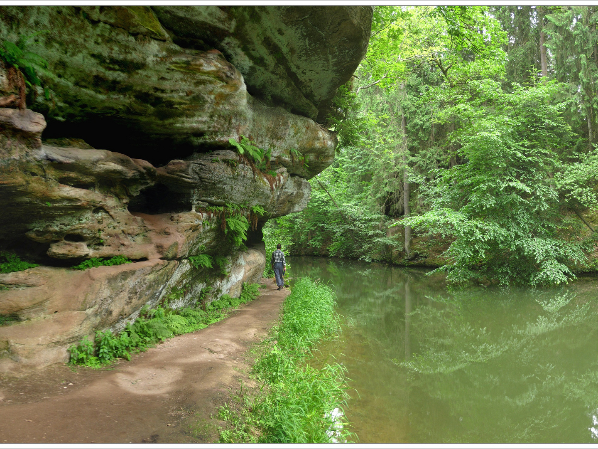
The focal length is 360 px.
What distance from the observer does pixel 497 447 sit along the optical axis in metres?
4.54

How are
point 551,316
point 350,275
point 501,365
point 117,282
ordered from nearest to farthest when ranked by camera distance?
point 117,282, point 501,365, point 551,316, point 350,275

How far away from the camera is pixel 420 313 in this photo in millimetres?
12567

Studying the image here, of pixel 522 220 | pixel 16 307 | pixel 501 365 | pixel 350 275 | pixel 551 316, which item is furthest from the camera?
pixel 350 275

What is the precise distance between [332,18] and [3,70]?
21.5ft

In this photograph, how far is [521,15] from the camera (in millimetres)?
21911

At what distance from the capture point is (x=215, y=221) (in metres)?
9.44

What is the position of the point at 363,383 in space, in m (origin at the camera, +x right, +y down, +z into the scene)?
(1.26, 3.15, 7.10)

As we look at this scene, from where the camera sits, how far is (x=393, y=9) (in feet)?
39.5

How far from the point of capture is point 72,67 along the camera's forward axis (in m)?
6.09

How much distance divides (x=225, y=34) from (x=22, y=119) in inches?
182

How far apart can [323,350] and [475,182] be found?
11682 mm

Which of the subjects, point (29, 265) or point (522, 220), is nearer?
point (29, 265)

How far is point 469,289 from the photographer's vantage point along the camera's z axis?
16281 millimetres

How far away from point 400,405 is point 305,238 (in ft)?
90.3

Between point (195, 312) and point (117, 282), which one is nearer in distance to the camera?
point (117, 282)

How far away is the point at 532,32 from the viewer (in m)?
21.4

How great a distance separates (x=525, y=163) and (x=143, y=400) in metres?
17.3

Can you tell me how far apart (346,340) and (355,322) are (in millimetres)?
1873

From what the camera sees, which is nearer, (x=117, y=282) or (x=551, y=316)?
(x=117, y=282)

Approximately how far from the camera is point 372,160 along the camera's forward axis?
83.3ft

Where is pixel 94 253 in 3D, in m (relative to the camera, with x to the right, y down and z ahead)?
(-3.84, 0.55, 6.57)

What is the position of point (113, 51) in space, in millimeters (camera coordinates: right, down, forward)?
(-3316, -3088, 6294)
